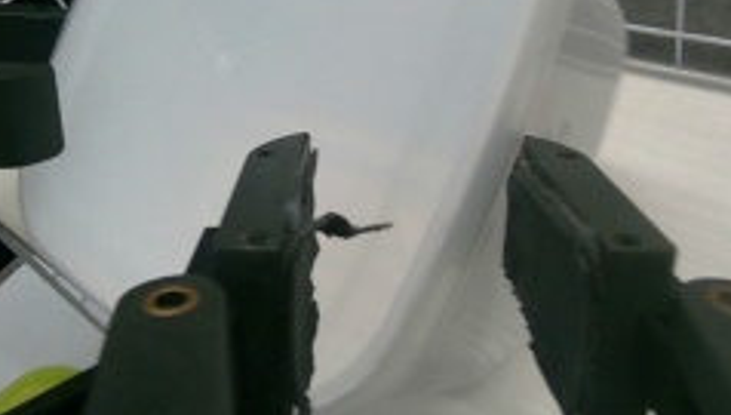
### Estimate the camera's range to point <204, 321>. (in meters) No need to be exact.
I'd say 0.07 m.

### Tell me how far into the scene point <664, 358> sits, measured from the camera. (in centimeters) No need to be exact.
Somewhere near 7 cm.

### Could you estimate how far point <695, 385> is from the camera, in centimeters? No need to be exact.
Maybe 6 cm.

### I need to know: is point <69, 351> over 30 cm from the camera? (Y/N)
Y

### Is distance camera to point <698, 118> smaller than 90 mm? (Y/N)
N

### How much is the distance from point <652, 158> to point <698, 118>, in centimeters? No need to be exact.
It comes to 2 cm.

